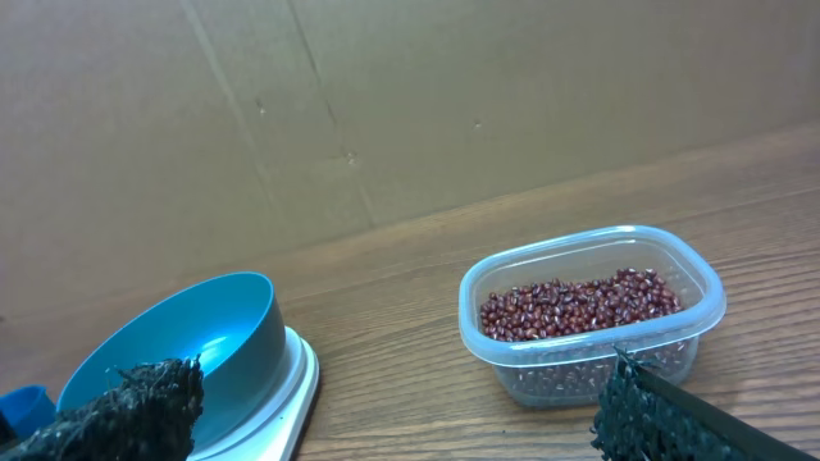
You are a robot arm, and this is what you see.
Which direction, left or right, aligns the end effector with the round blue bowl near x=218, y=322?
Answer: Pretty sure it's left.
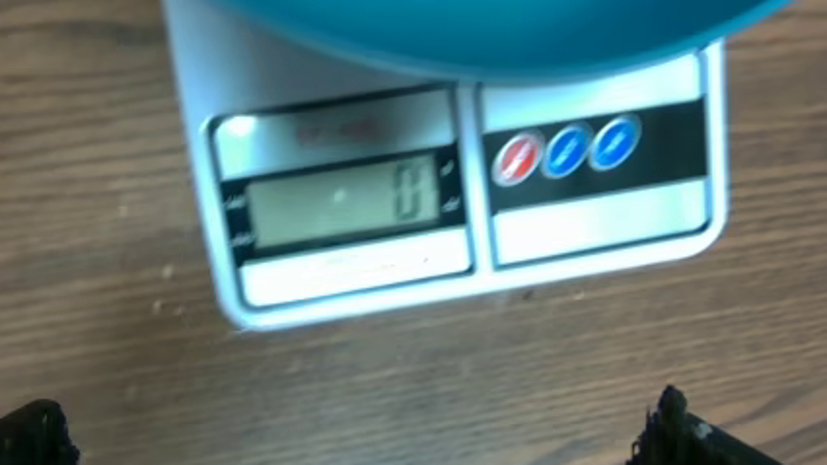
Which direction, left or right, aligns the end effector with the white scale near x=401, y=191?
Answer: Pretty sure it's right.
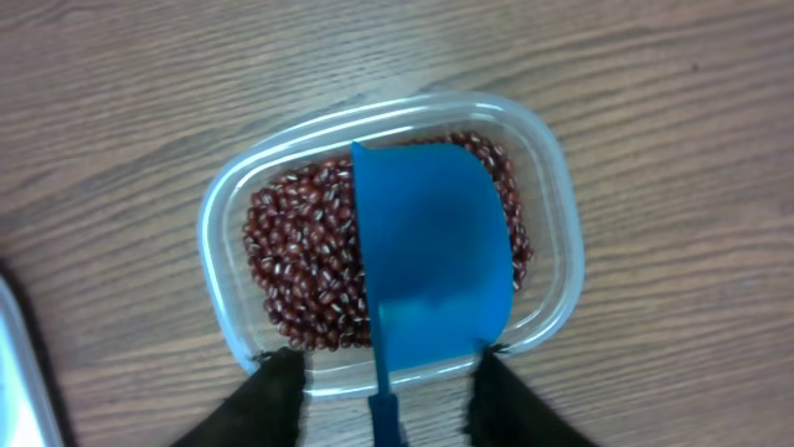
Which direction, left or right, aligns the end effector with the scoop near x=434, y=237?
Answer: Pretty sure it's right.
